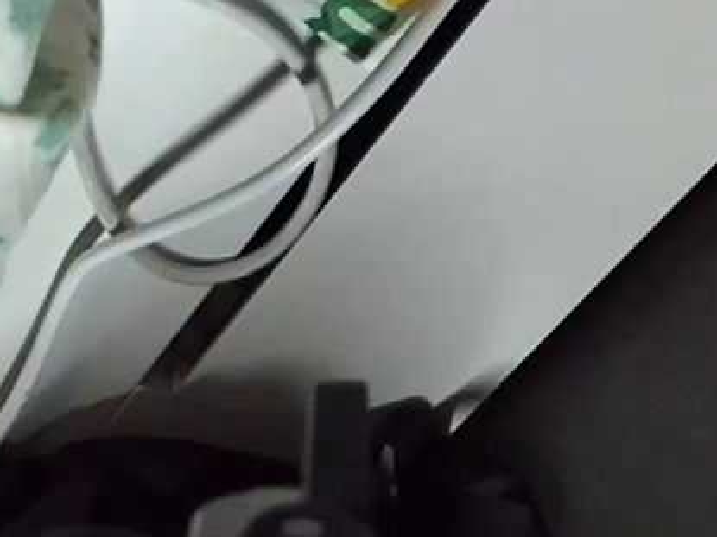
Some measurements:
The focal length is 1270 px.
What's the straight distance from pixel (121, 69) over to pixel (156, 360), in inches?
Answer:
6.4 inches.
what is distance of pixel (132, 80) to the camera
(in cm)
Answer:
51.2 centimetres.
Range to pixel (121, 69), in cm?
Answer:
50.8 centimetres.
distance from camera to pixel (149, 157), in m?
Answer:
0.536 metres.
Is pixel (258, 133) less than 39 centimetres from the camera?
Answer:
No.
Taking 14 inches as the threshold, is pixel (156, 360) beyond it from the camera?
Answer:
Yes.
